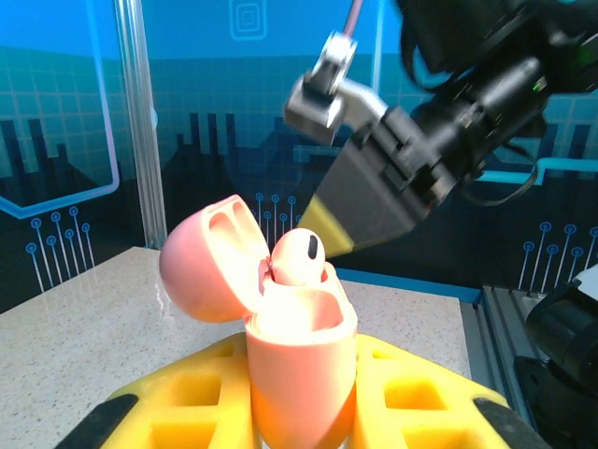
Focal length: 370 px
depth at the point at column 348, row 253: 29.7 inches.
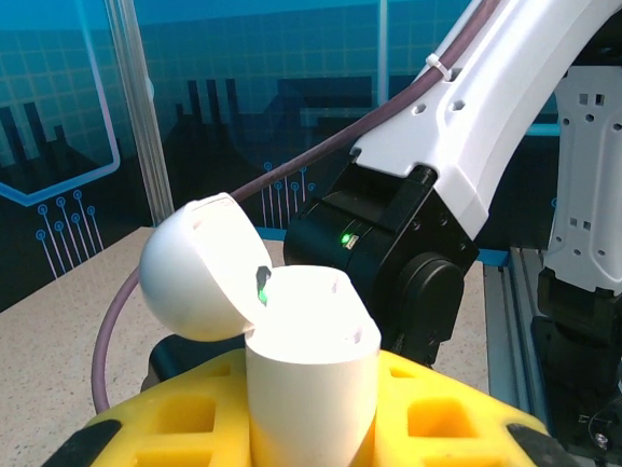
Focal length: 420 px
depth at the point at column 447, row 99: 7.5 inches.
